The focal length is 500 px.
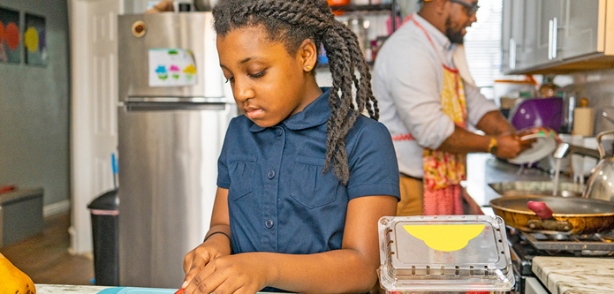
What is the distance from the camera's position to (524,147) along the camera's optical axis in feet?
6.03

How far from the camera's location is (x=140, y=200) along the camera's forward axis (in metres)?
2.44

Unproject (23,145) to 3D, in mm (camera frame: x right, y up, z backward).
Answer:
(-2505, 16, -4455)

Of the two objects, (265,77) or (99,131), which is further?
(99,131)

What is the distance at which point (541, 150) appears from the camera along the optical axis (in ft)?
6.19

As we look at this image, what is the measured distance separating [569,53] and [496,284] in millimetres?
1450

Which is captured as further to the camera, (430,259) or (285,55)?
(285,55)

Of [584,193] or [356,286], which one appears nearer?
[356,286]

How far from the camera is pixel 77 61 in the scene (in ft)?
12.1

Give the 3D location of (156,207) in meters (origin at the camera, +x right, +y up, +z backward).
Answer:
(-0.73, -0.29, -2.44)

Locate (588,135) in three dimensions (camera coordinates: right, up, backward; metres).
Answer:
(1.33, 0.05, -2.39)

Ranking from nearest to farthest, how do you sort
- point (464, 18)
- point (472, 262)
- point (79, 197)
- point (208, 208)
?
1. point (472, 262)
2. point (464, 18)
3. point (208, 208)
4. point (79, 197)

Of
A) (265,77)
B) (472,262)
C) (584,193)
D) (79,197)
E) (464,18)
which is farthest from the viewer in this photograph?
(79,197)

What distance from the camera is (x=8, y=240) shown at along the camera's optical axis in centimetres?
382

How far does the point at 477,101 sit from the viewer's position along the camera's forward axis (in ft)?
6.45

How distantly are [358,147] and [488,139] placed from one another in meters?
1.01

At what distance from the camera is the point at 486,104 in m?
1.98

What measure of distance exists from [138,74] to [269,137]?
163cm

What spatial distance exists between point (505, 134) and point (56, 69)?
4337 millimetres

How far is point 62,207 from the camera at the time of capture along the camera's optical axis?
4919mm

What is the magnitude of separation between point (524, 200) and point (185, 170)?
1.58m

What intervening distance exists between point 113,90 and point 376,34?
1.95m

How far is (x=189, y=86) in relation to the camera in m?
2.39
